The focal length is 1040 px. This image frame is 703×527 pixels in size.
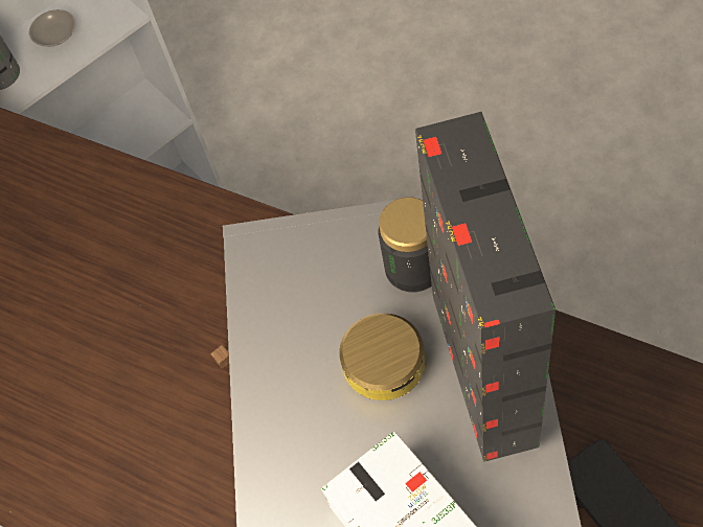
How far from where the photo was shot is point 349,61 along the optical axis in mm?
2673

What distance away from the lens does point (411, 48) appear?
266.9cm

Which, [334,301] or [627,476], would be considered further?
[627,476]

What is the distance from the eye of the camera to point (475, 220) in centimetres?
79.3

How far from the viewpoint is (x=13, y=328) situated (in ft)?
4.982

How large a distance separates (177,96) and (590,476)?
4.118 ft

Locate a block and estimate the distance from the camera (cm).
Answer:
(221,356), 143.4 cm

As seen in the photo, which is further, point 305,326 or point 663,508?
point 663,508

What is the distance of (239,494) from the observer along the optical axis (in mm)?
1021

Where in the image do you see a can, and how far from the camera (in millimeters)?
(382, 357), 1036 millimeters

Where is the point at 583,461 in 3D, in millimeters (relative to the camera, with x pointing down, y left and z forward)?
(250, -292, 1314)

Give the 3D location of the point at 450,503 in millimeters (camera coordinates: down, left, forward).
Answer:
(213, -88, 927)

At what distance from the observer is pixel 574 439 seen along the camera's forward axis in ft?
4.396

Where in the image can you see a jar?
(405, 245)

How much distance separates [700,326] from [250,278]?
1368mm

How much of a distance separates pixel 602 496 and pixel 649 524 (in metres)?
0.064

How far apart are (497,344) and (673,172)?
5.773 ft

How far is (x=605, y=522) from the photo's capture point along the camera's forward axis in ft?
4.181

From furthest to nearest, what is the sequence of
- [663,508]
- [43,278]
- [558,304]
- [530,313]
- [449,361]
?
[558,304]
[43,278]
[663,508]
[449,361]
[530,313]

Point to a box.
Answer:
(485, 284)

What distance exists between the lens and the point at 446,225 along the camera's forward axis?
800mm
